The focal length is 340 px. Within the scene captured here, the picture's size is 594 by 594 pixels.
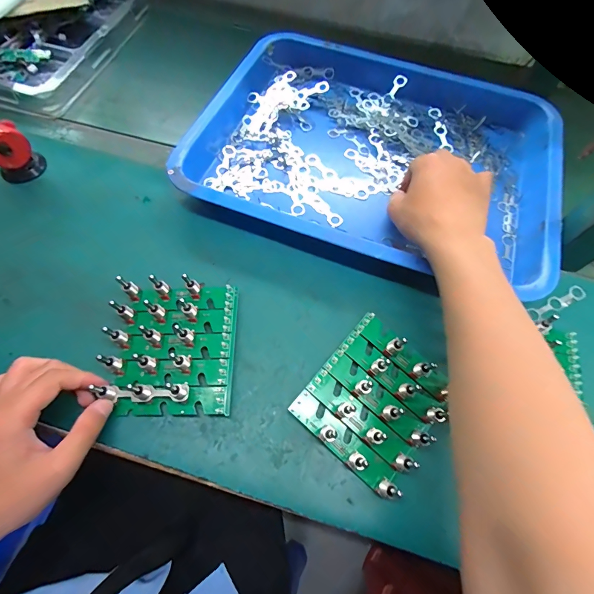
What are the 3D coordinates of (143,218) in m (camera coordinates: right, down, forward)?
(-0.189, -0.097, 0.417)

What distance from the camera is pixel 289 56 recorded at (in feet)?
1.687

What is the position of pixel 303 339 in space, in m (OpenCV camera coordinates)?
(0.007, 0.044, 0.355)

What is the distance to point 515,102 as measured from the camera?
1.529 feet

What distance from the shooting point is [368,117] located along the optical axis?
463mm

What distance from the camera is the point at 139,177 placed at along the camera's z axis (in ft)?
1.385

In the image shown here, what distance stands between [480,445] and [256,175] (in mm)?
366

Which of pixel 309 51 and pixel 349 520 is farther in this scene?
pixel 309 51

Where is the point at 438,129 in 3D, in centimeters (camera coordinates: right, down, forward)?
(19.7, -23.3, 47.1)

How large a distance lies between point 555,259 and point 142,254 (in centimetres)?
45.6

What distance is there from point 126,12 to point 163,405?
632 mm

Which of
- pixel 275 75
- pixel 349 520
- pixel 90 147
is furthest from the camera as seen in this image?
pixel 275 75

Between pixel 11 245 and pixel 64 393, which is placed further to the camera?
pixel 11 245

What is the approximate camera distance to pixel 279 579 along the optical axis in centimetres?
46.1

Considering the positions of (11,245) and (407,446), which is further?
(11,245)

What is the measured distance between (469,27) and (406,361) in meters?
0.633

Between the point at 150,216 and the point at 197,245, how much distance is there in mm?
75

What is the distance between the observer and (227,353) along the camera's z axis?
12.64 inches

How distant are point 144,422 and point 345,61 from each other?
1.843ft

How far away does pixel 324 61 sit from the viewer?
519mm

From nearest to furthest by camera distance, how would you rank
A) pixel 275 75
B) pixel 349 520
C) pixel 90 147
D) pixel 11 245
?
pixel 349 520 → pixel 11 245 → pixel 90 147 → pixel 275 75

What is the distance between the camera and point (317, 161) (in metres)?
0.439

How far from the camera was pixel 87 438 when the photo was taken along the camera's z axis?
0.887 ft
